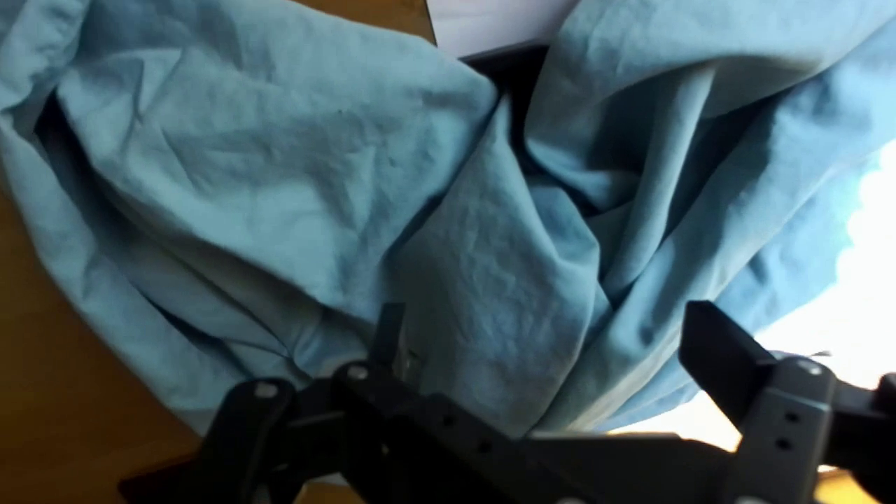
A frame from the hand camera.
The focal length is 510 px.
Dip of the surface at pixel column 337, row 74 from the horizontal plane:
30°
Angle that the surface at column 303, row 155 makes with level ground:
7°
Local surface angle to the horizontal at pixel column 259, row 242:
46°
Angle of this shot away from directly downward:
29°
